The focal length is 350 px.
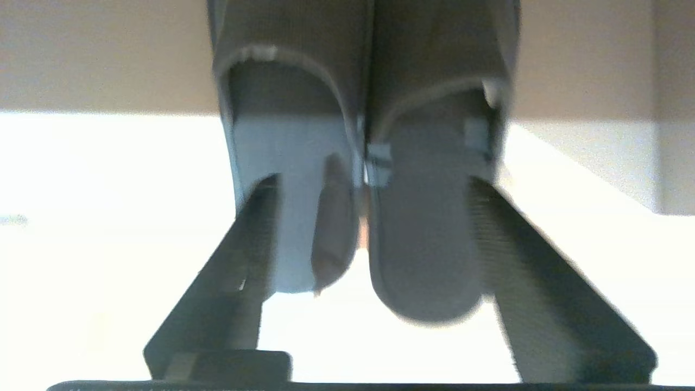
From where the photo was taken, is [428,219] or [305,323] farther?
[305,323]

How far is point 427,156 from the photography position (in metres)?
0.22

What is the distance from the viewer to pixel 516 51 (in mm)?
242

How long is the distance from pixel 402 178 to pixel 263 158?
0.09 metres

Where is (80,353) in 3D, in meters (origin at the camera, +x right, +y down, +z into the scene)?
(-0.231, 0.134, 0.296)

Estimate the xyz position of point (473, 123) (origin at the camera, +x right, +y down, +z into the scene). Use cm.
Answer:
(8.1, -4.8, 22.7)

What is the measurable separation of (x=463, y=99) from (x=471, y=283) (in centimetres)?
11.6

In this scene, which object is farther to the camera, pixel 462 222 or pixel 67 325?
pixel 67 325

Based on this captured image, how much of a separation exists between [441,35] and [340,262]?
5.59 inches

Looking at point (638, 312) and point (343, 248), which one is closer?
point (343, 248)

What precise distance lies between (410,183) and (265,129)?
0.326 ft

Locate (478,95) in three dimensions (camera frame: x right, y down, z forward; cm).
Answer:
(8.5, -6.6, 22.6)

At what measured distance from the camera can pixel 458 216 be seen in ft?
0.69

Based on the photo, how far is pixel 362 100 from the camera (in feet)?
0.72

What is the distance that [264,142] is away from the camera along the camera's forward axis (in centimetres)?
22.7

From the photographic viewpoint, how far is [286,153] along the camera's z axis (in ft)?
0.75

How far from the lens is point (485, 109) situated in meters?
0.23

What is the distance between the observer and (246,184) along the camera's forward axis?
0.23 metres

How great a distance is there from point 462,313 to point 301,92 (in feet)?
0.55

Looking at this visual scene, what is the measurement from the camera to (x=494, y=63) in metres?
0.18

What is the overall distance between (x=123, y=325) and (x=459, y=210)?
29.2cm
